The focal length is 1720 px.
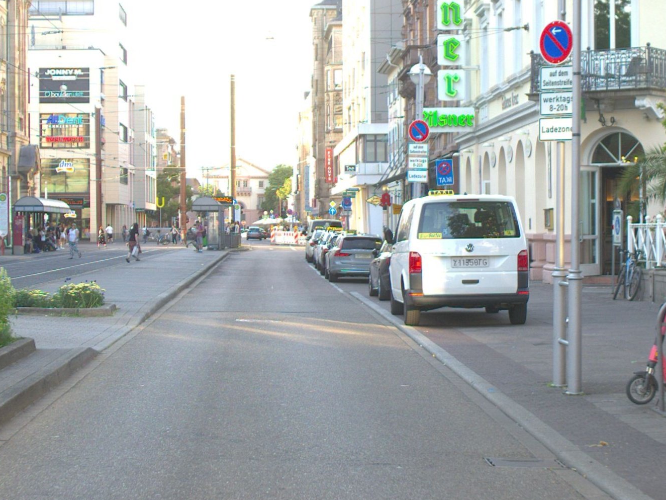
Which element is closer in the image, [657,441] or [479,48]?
[657,441]

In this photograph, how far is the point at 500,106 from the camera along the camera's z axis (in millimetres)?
54577

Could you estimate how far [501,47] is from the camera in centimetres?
5522

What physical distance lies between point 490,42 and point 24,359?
42.1 meters

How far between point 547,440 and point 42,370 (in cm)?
527

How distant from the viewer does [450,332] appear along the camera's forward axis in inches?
944

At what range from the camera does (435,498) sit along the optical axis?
9.84 metres

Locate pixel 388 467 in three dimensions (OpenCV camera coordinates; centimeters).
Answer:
(35, 138, 1104)

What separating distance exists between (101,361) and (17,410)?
590 cm

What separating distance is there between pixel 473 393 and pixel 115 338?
7466 mm

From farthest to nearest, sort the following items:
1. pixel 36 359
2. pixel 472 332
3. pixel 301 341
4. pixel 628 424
pixel 472 332 > pixel 301 341 > pixel 36 359 > pixel 628 424

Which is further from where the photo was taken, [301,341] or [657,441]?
[301,341]

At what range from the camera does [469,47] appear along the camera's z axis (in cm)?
5635

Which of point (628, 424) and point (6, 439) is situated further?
point (628, 424)

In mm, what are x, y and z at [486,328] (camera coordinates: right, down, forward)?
(2217, 1120, 24981)

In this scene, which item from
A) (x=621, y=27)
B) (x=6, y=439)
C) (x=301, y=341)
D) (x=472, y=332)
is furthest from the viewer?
(x=621, y=27)

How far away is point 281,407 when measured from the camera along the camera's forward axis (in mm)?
14493

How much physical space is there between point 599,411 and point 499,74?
41.9 metres

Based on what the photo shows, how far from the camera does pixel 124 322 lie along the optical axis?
25.5 metres

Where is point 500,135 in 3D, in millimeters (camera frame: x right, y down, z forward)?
(5360, -3647, 55128)

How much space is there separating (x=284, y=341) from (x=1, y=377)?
7283 millimetres

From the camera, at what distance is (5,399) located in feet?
43.7

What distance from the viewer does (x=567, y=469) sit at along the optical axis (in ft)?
36.6
